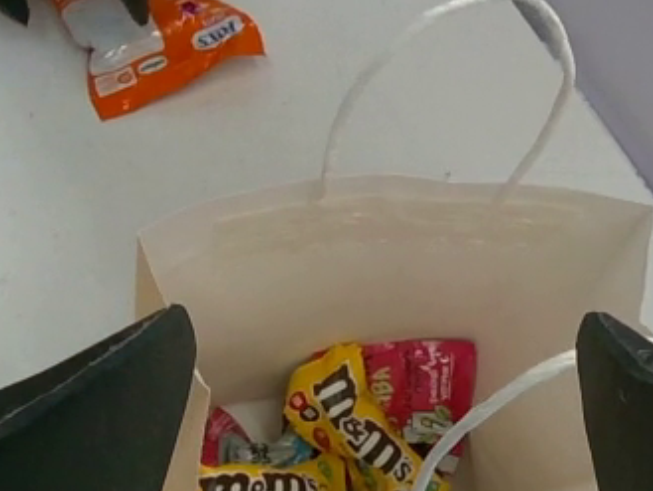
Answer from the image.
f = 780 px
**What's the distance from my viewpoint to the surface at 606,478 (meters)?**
Maybe 0.125 m.

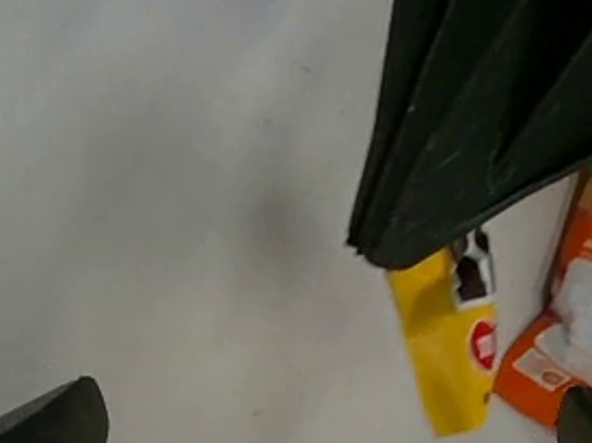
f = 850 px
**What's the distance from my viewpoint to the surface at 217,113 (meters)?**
Maybe 0.362 m.

